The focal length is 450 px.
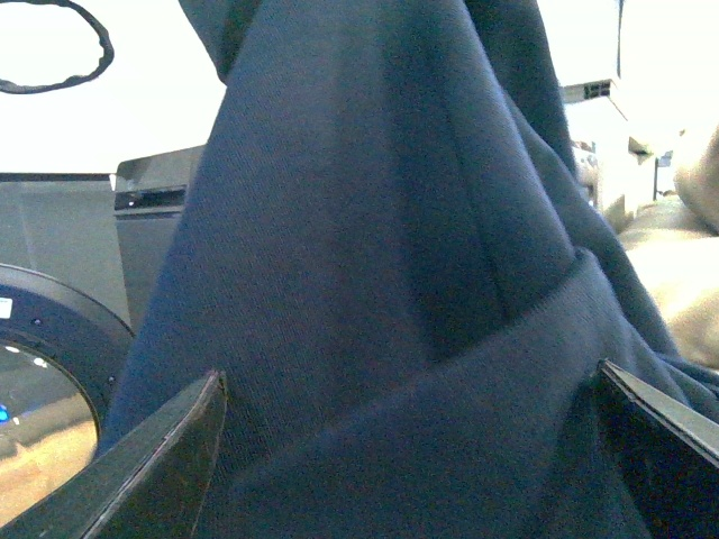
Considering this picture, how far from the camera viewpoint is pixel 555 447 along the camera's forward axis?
9.0cm

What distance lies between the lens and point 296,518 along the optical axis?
90mm

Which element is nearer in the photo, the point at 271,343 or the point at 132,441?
the point at 132,441

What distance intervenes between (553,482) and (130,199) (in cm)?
71.4

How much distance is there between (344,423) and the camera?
9.2 centimetres

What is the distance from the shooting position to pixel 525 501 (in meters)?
0.088

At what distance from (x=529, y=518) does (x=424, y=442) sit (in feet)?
0.086

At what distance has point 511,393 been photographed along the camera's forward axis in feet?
0.292

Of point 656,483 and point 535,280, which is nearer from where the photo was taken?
point 656,483

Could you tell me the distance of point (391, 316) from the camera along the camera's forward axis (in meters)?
0.112

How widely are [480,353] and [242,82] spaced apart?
0.317ft

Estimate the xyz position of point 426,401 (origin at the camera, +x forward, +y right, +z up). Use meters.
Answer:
(0.088, 0.013, -0.025)

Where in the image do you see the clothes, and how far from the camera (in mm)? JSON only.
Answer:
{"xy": [382, 247], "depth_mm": 116}

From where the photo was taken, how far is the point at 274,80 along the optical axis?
123 mm

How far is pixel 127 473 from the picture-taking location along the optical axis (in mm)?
66

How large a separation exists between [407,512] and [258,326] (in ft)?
0.167

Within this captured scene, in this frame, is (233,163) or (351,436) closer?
(351,436)

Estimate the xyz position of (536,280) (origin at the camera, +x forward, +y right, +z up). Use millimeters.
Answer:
(103, 41, -1)
